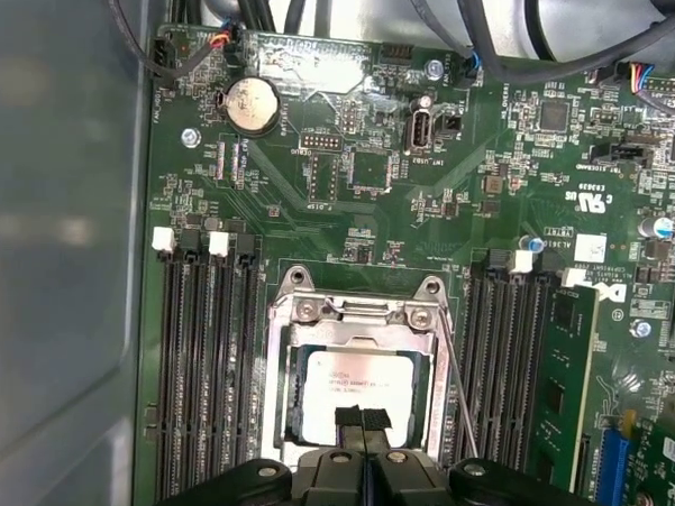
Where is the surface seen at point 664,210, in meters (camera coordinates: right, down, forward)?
(0.141, -0.018, 0.190)

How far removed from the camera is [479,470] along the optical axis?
0.11 m

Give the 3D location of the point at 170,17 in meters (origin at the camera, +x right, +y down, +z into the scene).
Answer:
(-0.070, -0.099, 0.186)

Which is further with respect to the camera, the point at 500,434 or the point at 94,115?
the point at 500,434

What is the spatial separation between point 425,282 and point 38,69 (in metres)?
0.15

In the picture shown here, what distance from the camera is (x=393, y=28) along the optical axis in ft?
0.64

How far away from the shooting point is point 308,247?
185mm

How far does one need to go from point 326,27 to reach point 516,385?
17.6cm

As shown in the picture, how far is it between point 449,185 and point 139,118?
0.13m

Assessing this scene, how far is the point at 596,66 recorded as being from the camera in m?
0.18

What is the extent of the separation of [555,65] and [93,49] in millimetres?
167

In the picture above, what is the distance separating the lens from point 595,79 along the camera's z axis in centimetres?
18.5

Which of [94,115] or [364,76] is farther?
[364,76]

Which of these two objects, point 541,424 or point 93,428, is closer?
point 93,428

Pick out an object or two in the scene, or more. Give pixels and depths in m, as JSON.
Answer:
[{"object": "socket", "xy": [276, 386], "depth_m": 0.186}, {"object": "cpu", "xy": [354, 378], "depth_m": 0.181}]

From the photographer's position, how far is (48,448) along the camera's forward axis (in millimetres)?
128

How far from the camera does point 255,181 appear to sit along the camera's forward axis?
0.18m

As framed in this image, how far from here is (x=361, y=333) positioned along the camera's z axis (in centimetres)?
18.1
